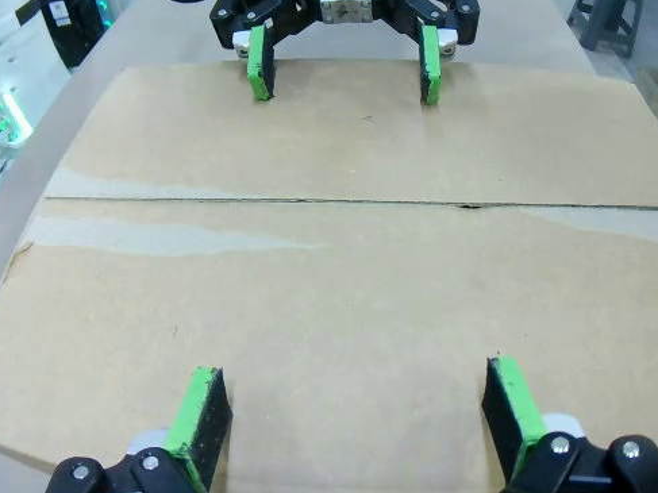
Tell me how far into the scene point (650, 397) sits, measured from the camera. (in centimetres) ~13.5 centimetres
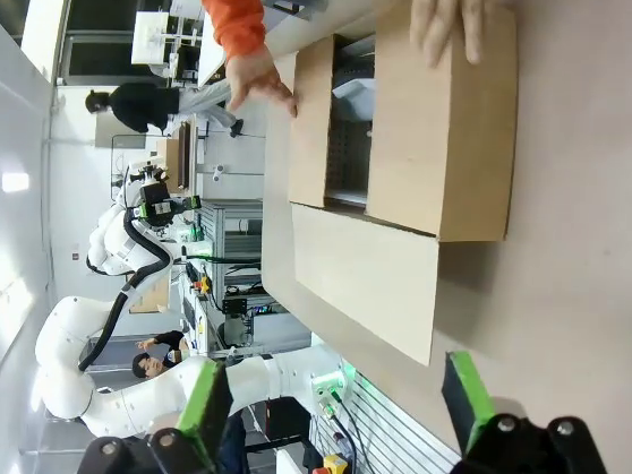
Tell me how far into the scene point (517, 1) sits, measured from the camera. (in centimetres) ~37.1 centimetres
